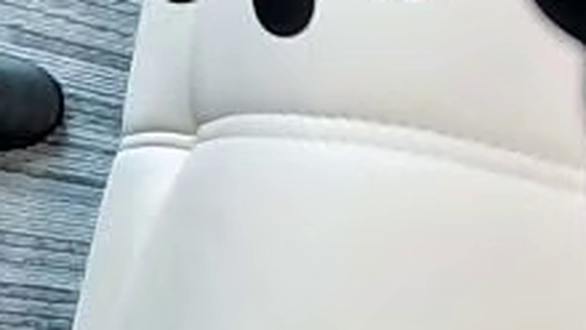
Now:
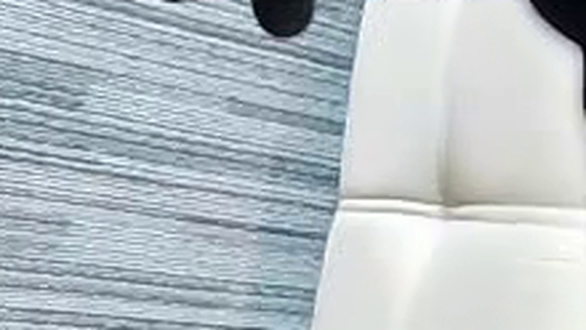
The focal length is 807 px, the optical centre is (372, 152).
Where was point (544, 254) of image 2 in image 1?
[245, 169]
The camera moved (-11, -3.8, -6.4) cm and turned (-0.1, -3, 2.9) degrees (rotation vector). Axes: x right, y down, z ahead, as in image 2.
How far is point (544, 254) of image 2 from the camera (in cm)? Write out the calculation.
In image 1: (245, 169)
Lens distortion: small
Corrected for the turn = (245, 169) rotated by (0.1, 3, -2.9) degrees = (289, 173)
Parallax in x = 289 - 544 = -255 px
Pixels from centre = 289 - 372 = -83 px
Depth = (focal length * move right - pixels from centre * move ahead) / parallax = (807 * (-11) - (-83) * (-6.4)) / (-255) = (-8877 - 531.2) / (-255) = -9408.2 / (-255) = 36.9 cm
